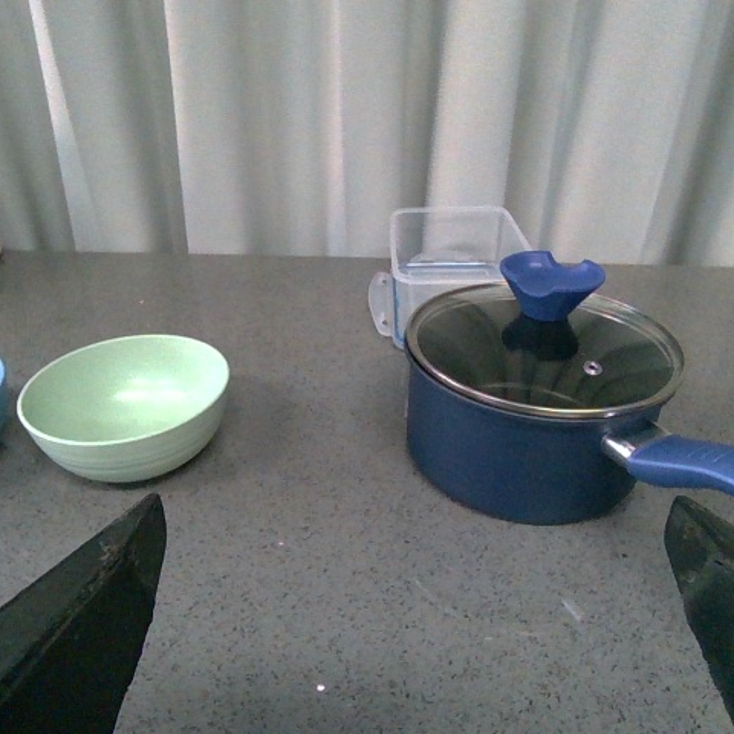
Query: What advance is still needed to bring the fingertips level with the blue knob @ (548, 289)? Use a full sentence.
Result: For the fingertips to be even with the blue knob @ (548, 289), the arm must advance 10.1 inches.
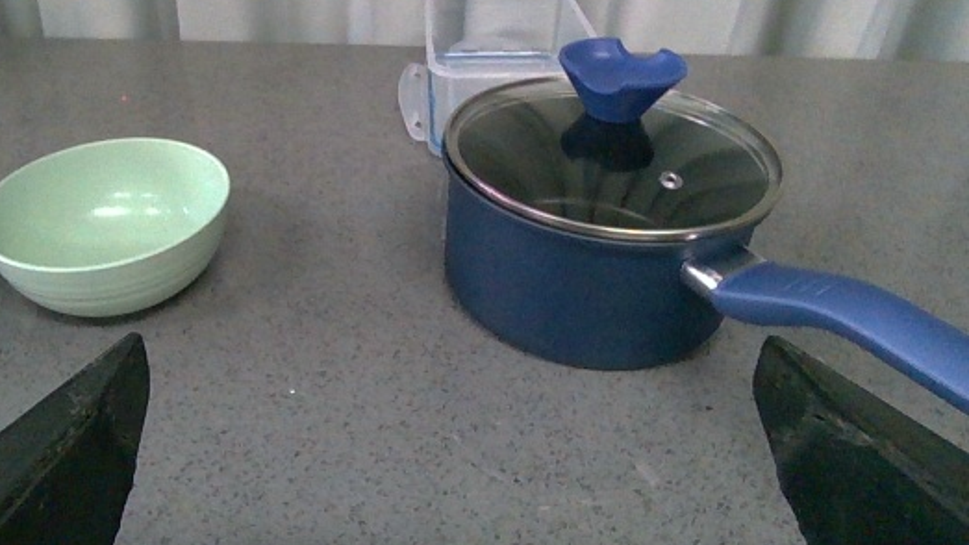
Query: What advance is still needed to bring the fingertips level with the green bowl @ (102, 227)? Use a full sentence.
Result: For the fingertips to be even with the green bowl @ (102, 227), the arm must advance 12.2 inches.
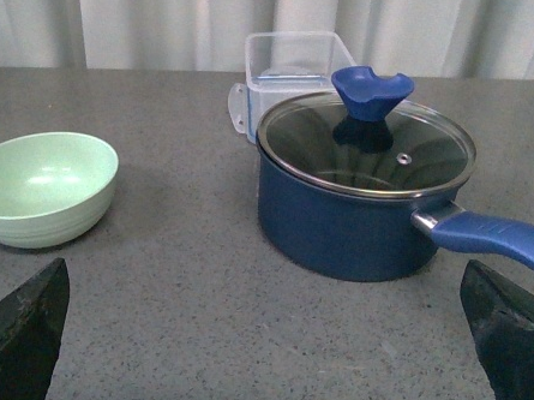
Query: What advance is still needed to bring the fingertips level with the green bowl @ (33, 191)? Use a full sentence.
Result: For the fingertips to be even with the green bowl @ (33, 191), the arm must advance 12.0 inches.
